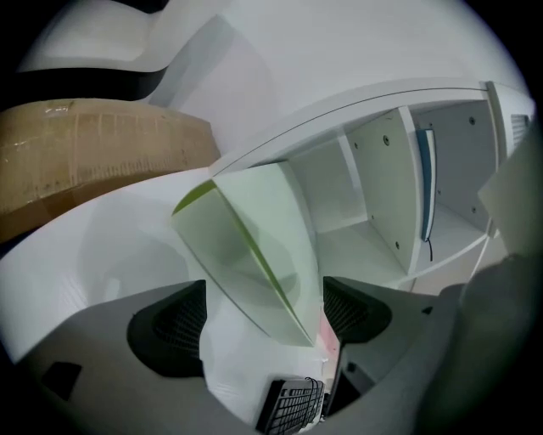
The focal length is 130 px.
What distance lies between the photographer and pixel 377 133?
14.4 cm

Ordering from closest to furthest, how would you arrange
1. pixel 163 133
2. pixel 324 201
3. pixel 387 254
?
pixel 163 133 < pixel 387 254 < pixel 324 201

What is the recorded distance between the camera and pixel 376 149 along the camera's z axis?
0.169 metres

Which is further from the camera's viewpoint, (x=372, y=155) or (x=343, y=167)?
(x=343, y=167)

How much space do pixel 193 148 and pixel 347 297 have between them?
0.357 m

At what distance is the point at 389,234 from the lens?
21.7 centimetres

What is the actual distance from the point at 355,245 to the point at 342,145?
26.2cm

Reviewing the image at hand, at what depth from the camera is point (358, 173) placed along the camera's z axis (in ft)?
0.996

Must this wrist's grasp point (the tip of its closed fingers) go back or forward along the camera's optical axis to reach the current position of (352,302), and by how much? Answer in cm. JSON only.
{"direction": "back", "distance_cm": 5.0}

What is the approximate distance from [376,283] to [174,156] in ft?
1.468

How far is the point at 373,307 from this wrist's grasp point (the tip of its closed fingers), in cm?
7.8

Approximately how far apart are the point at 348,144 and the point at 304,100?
0.568 ft

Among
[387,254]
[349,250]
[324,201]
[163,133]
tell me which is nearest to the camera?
[163,133]

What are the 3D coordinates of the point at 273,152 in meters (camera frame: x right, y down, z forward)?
(0.004, -0.073, 0.135)

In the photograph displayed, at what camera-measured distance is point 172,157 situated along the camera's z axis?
0.198 metres

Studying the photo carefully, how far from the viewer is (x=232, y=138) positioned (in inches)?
14.36

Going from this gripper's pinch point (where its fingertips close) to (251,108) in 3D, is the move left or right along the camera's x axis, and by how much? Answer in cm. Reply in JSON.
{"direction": "left", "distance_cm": 6.4}

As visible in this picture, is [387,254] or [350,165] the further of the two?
[350,165]

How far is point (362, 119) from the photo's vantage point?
0.348 feet

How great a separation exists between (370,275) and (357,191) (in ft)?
0.765

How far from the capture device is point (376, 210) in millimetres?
260

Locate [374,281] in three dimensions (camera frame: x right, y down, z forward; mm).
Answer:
(192, 118, 183)

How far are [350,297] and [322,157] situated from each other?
34.3cm

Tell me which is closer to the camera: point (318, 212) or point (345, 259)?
point (345, 259)

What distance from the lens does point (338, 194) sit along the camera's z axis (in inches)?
13.58

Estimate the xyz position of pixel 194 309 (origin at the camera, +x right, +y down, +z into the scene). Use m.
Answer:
(-0.051, 0.063, 0.069)

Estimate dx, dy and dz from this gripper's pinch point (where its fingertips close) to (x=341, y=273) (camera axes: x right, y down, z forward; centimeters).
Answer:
(14.3, 6.6, 12.9)
